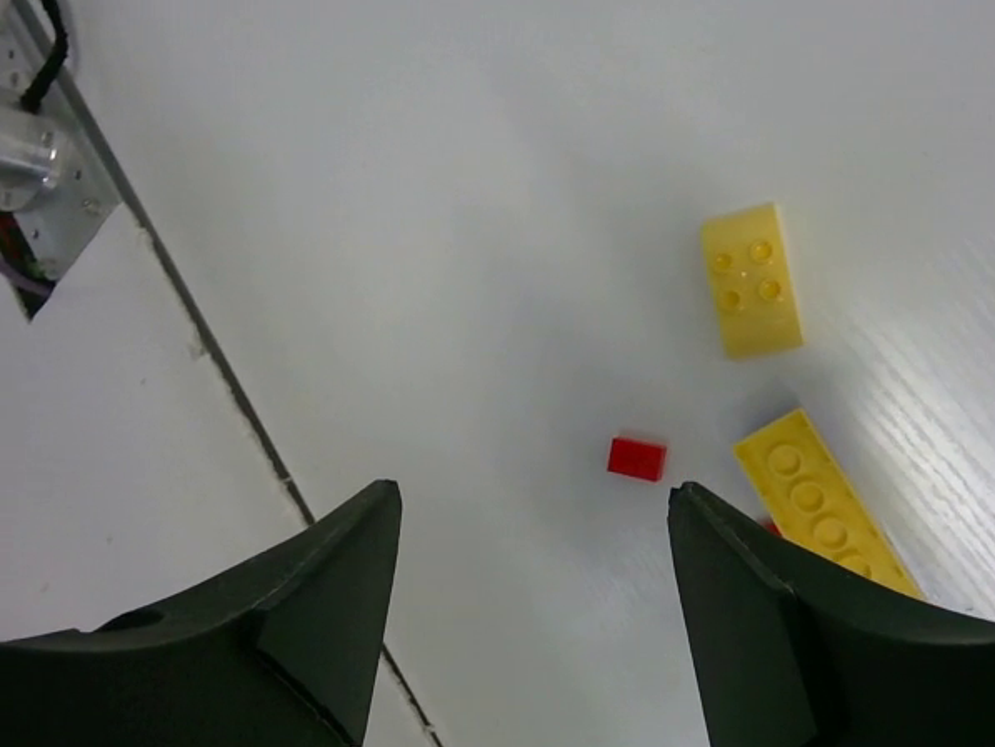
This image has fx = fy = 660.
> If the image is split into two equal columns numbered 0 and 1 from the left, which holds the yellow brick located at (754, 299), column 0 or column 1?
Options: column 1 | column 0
column 1
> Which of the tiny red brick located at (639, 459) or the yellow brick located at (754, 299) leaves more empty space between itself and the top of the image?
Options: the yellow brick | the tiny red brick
the tiny red brick
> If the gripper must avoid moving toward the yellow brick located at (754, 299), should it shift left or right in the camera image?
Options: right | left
left
